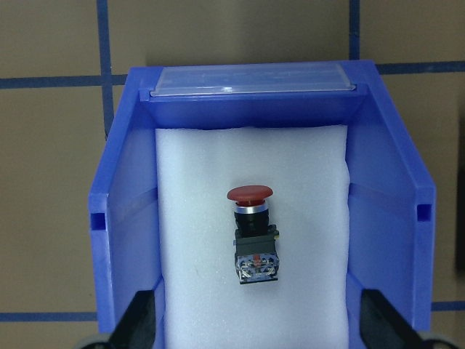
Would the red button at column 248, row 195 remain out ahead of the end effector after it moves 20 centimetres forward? No
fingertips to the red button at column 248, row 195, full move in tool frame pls Left: 0.2 centimetres, up: 2.9 centimetres, forward: 11.5 centimetres
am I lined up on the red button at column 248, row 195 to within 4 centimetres Yes
